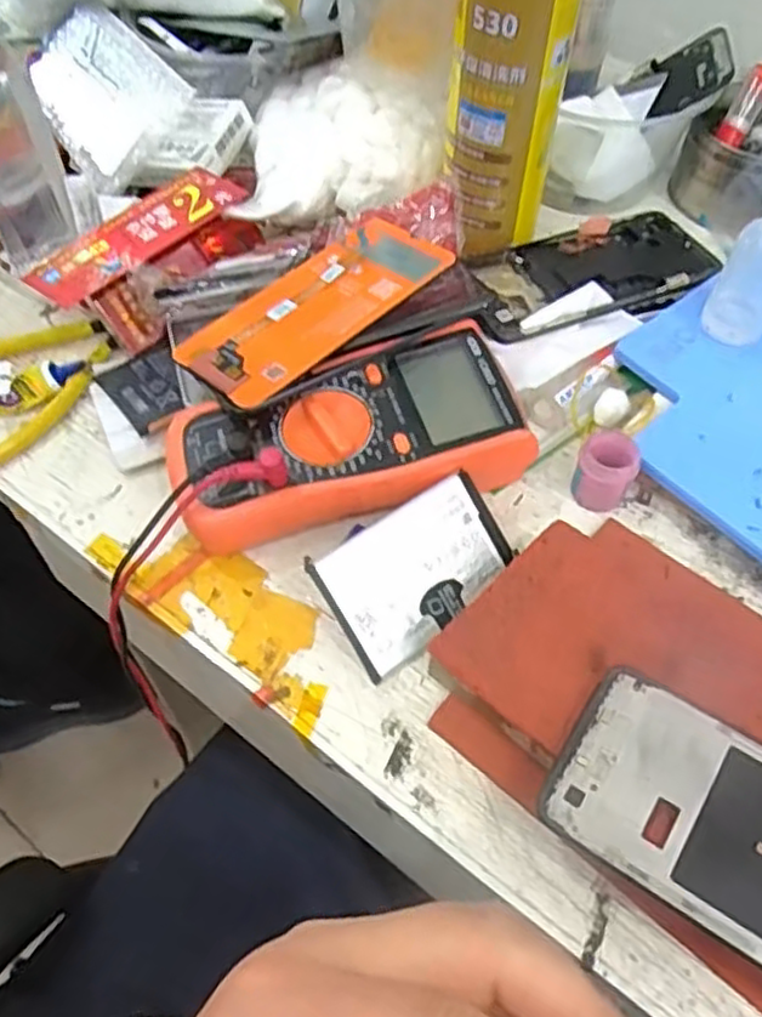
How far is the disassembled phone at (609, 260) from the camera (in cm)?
50.1
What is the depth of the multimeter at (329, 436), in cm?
41.9
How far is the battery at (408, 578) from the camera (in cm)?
38.8
